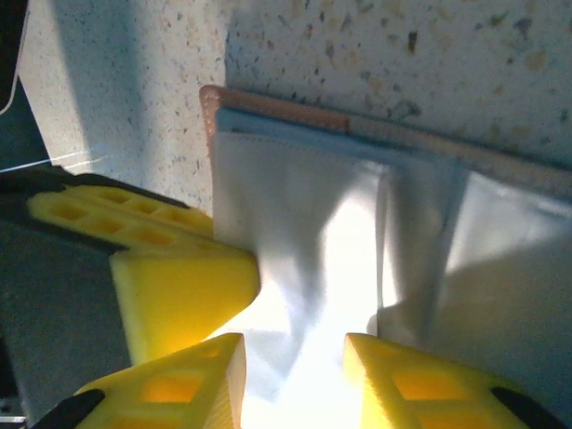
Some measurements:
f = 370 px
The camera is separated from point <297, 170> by 8.6 cm.
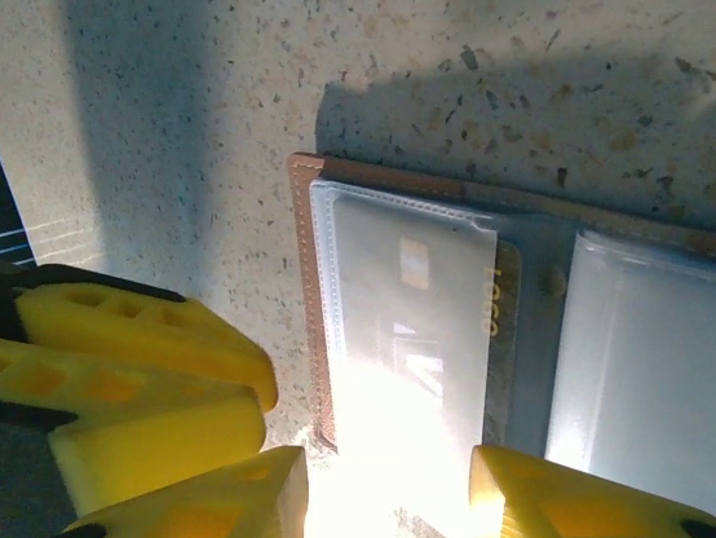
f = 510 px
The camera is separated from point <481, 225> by 9.7 cm.
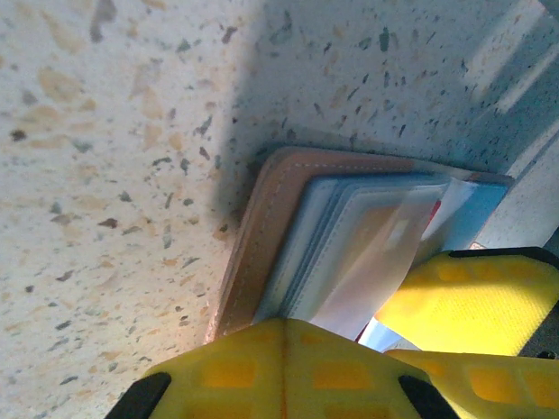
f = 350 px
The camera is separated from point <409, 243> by 11.5 cm.
